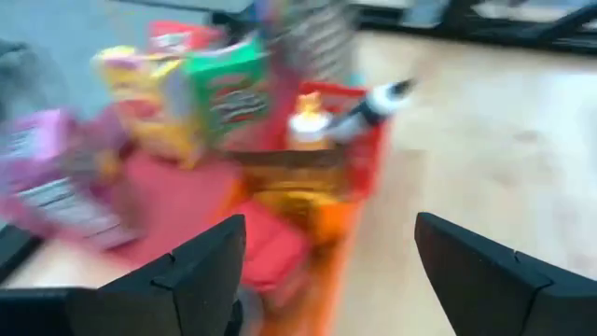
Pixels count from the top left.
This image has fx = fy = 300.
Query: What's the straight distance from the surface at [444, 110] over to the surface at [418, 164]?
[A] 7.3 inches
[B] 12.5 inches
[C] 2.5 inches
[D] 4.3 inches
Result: D
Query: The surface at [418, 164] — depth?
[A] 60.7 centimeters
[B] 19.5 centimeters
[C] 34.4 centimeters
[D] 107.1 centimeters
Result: C
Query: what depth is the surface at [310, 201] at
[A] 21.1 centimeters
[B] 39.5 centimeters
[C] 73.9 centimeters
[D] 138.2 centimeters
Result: A
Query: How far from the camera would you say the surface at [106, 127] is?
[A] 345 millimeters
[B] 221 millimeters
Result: A
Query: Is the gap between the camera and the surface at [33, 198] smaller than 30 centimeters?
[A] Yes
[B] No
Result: A
